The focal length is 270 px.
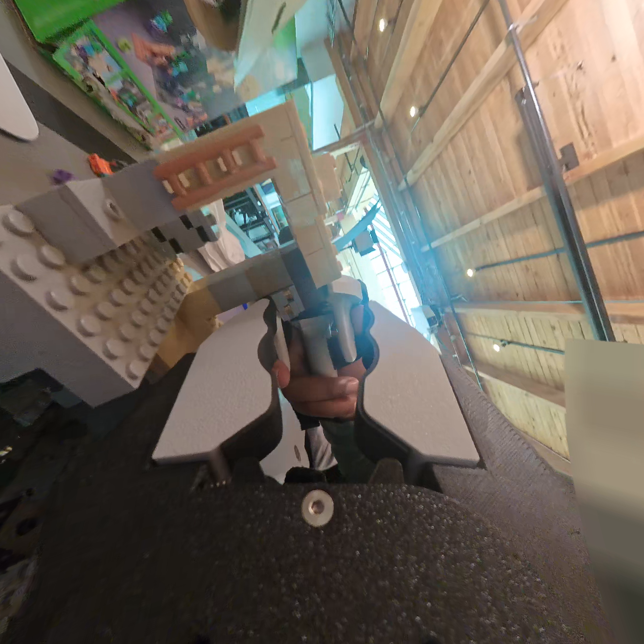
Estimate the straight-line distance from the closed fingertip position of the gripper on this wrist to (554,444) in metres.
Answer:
5.512

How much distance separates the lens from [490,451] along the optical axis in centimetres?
6.3

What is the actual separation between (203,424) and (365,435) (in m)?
0.042

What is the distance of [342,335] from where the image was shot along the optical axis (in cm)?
17.7

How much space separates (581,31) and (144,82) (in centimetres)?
325.7

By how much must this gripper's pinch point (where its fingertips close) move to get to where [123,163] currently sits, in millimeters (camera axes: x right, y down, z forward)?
(-243, -186, 189)

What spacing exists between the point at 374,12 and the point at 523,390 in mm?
6109

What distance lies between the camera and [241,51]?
22.6 centimetres

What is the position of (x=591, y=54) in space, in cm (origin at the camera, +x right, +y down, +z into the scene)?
(197.2, -195.8, 197.5)

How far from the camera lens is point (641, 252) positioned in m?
2.133

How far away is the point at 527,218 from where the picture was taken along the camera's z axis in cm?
302.6

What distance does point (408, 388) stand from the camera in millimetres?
79

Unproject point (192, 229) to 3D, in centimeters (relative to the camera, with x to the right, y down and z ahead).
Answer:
(-5.4, -3.8, 11.2)

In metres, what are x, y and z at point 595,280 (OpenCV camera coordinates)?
(2.251, -0.344, 2.224)

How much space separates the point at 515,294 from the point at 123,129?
4.372 m

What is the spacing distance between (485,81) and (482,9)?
638mm

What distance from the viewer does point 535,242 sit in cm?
304.5

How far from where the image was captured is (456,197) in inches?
159.24

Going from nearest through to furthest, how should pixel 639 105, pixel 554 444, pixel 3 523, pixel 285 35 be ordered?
pixel 3 523
pixel 285 35
pixel 639 105
pixel 554 444

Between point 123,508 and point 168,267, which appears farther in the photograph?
point 168,267

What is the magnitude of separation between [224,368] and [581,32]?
3457 mm

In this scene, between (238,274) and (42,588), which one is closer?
(42,588)

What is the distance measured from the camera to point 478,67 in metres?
2.885

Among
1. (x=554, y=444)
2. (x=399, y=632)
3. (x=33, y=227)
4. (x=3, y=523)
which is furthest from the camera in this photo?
(x=554, y=444)

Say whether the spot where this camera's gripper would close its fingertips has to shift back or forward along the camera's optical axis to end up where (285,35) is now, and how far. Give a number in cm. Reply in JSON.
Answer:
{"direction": "forward", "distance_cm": 21.5}

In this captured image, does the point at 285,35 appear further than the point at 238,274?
Yes

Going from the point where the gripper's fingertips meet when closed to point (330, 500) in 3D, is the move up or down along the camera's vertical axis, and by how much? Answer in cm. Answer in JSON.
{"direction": "down", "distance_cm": 4.3}
